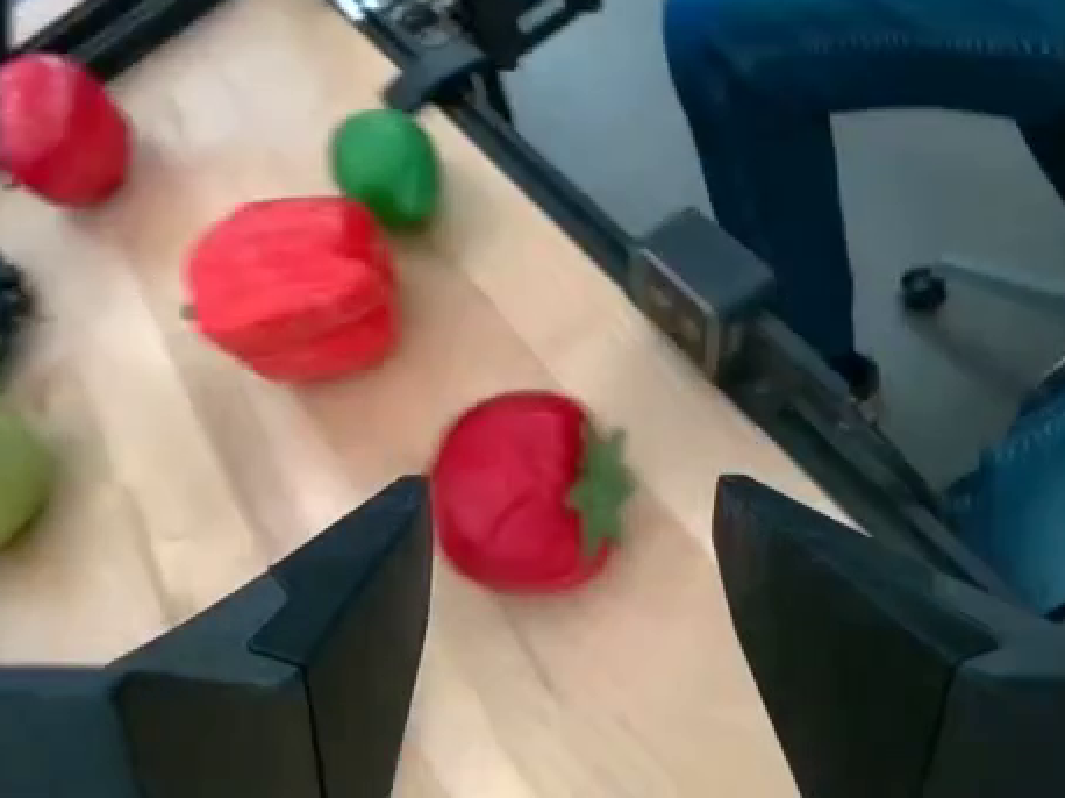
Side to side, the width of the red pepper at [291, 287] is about 0.079 m.
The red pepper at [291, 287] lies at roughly 0.292 m from the camera.
